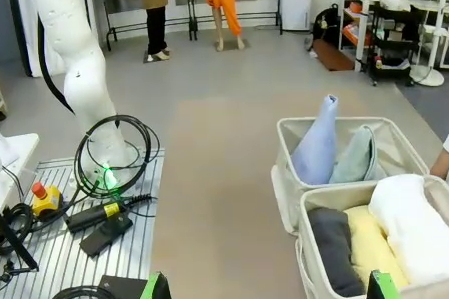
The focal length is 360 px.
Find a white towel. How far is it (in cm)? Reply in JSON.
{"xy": [427, 250], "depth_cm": 51.7}
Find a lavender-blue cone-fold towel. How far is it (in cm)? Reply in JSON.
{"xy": [314, 155], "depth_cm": 72.7}
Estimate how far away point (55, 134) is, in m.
2.529
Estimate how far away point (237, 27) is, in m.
3.608
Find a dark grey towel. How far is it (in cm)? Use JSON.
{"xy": [329, 223], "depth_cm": 59.9}
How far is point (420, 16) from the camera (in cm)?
282.4
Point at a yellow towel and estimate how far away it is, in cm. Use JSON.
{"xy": [371, 255], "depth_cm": 57.2}
